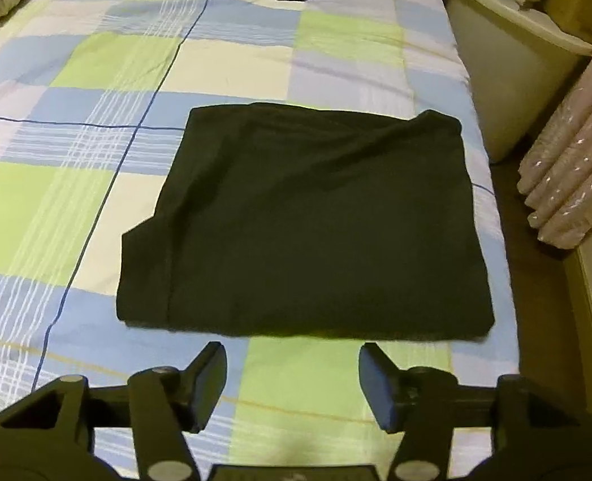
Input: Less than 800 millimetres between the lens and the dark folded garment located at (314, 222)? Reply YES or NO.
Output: YES
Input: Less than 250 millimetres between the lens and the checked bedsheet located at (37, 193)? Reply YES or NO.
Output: NO
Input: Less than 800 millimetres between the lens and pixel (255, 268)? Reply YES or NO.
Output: YES
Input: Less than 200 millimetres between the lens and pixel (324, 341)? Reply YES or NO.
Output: NO
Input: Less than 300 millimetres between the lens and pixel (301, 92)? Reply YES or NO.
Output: NO
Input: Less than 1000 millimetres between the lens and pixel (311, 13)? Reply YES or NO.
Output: YES
